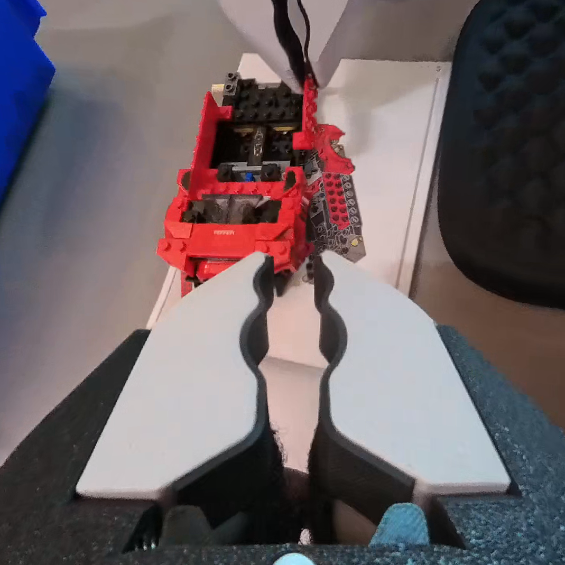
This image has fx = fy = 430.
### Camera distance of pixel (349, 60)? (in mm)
253 mm.

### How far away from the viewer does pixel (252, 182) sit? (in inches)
8.8 in.

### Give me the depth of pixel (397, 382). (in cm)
8.0 cm.

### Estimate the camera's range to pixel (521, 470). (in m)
0.064 m.

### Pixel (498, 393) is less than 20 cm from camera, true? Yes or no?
Yes.

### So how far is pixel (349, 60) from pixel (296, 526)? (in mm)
248 mm.

